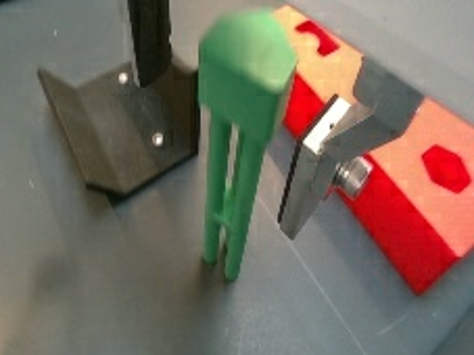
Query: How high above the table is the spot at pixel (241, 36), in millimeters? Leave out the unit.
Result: 150
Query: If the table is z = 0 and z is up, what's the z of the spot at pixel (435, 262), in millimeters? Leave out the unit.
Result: 33
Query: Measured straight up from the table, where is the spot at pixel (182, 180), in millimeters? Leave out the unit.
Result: 0
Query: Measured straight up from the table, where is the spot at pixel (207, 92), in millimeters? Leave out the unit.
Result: 132
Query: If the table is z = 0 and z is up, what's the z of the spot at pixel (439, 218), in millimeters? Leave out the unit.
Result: 49
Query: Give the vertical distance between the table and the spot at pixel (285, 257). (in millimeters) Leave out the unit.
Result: 0
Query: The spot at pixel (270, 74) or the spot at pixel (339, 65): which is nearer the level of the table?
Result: spot at pixel (339, 65)
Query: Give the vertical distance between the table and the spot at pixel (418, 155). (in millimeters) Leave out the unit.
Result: 49
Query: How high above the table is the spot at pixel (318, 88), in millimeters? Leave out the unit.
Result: 49
